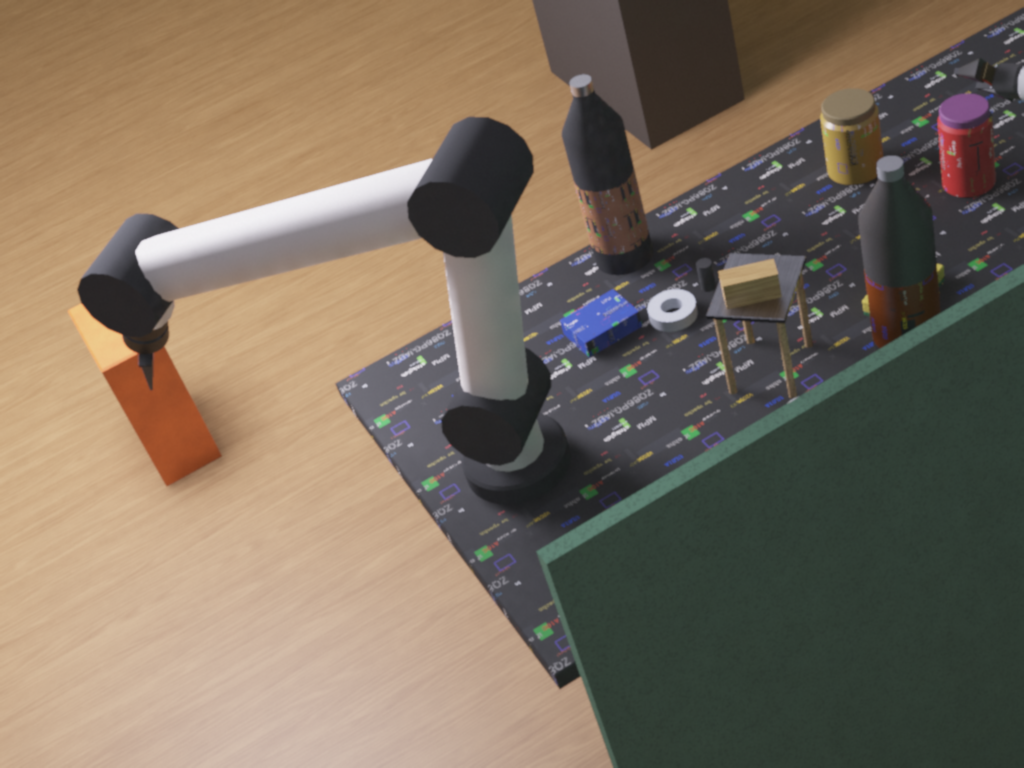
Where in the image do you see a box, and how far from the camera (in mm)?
(601, 323), 2251 mm

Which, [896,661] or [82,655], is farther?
[82,655]

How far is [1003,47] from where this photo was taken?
254.1 cm

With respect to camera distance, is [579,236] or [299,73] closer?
[579,236]

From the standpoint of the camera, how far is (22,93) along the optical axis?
179.35 inches

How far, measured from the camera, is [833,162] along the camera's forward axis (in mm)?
2366

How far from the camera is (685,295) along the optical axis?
226.6cm

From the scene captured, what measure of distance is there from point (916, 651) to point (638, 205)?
0.765 metres

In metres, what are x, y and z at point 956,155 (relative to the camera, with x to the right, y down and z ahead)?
(0.621, -0.319, 2.249)

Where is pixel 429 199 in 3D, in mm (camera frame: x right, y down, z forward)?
(-89, -200, 1746)

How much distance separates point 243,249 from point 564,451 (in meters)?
0.490

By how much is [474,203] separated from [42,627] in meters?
1.654

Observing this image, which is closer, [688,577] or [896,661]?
[688,577]

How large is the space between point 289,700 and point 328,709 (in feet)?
0.257

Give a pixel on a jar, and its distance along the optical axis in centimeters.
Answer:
[966,145], 223.2 centimeters

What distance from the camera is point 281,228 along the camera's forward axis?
74.05 inches

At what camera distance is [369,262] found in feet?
11.739

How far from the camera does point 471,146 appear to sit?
69.17 inches

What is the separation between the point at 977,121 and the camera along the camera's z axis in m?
2.210
